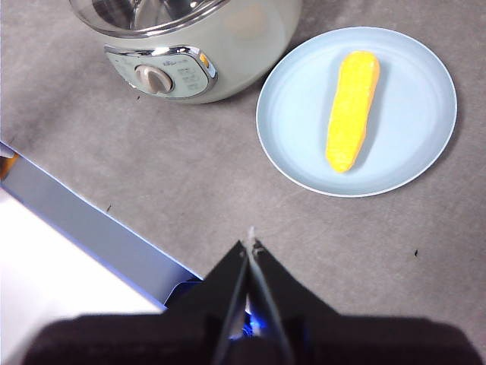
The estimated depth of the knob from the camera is 35.6 cm.
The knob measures 4.0 cm across.
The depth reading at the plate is 36.0 cm.
